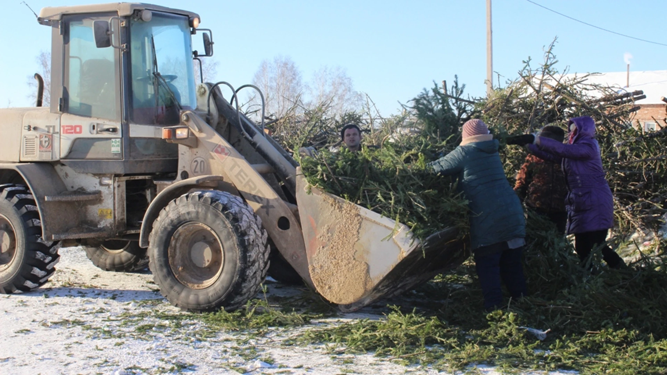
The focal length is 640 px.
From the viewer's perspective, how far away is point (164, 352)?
15.3 ft

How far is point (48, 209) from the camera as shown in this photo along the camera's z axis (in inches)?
260

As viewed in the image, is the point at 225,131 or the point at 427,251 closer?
the point at 427,251

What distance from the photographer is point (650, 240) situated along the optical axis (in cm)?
758

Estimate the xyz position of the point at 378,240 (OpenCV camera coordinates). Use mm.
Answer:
(357, 420, 5039)

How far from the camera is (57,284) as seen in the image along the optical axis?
24.3 ft

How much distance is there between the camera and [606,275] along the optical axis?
5.50 meters

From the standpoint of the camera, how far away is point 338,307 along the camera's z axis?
5.89 m

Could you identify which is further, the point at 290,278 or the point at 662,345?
the point at 290,278

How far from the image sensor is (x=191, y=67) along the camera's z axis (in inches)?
272

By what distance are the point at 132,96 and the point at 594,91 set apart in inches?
207

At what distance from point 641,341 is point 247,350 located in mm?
2824

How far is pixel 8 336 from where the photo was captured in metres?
5.14

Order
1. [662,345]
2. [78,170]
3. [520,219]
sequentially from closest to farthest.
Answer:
[662,345] → [520,219] → [78,170]

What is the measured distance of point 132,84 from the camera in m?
6.36

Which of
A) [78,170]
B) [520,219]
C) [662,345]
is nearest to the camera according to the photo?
[662,345]

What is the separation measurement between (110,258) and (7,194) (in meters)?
1.71

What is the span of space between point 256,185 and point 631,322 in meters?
3.31

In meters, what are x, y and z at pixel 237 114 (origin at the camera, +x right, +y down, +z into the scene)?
(-1.01, -0.77, 6.71)

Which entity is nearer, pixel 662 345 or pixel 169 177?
pixel 662 345

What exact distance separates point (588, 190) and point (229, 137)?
3.67 metres

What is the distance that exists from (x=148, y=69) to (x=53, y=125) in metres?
1.22

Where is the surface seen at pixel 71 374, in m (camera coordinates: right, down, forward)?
(-1.73, 1.23, 4.21)
